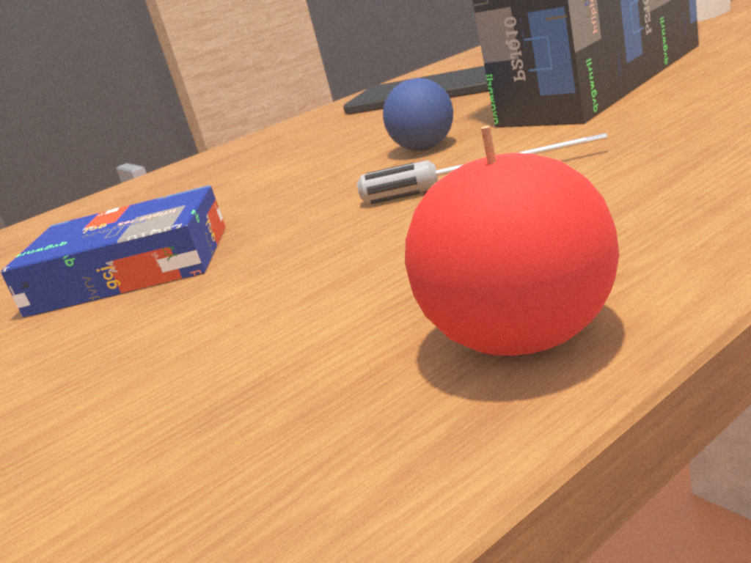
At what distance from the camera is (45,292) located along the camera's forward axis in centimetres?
34.8

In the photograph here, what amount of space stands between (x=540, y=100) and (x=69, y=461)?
1.055ft

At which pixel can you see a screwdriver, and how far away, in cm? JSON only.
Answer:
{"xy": [427, 175], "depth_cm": 36.8}

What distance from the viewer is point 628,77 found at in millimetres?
452

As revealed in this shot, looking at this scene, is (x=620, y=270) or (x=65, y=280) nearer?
(x=620, y=270)

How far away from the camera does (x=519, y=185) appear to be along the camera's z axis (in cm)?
19.1

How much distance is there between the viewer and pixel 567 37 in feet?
1.31

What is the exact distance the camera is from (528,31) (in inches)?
16.32

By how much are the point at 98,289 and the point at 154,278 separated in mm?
27

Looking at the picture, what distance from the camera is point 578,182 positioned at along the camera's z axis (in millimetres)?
197

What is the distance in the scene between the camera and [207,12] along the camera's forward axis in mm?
2503

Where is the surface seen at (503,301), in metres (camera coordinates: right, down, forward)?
(0.033, 0.005, 0.189)

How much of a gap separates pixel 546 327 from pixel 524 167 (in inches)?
1.69

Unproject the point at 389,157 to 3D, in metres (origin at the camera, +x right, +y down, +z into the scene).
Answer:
(0.008, -0.077, 0.457)

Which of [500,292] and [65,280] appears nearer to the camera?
[500,292]

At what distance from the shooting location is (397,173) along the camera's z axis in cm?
37.1

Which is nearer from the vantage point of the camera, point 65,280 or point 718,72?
point 65,280

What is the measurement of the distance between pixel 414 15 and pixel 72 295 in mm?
4821
